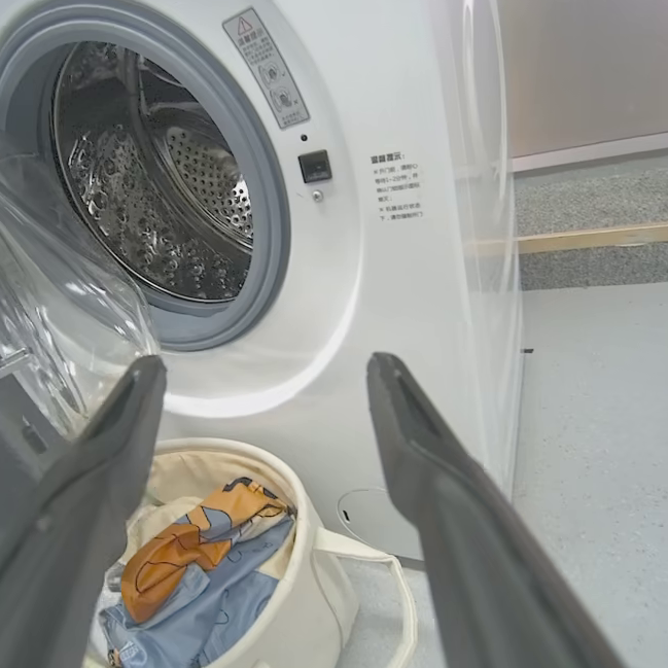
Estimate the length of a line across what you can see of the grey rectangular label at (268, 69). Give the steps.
Actual size: about 8.6 cm
Opposite edges: (237, 14), (299, 124)
Apparent size = sqrt((299 - 237)^2 + (124 - 14)^2) = 126 px
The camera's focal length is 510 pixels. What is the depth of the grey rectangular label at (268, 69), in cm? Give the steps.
Depth = focal length * actual size / apparent size = 510 * 8.6 / 126 = 34.8 cm
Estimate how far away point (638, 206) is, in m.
0.934
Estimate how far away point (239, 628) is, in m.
0.422
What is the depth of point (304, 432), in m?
0.529
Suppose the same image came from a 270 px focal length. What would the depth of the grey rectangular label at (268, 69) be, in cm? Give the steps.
Depth = focal length * actual size / apparent size = 270 * 8.6 / 126 = 18.4 cm
